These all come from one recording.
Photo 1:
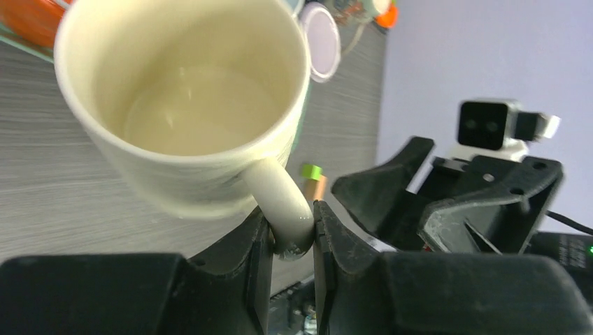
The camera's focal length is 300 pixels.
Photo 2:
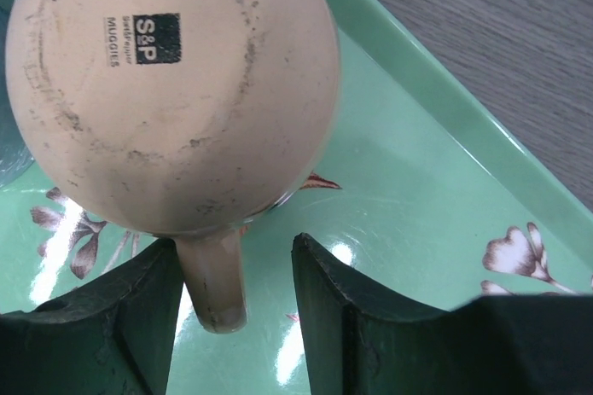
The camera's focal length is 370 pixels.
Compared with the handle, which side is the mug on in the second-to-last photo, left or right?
left
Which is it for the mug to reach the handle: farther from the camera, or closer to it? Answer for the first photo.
closer
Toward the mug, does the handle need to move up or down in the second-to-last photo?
up
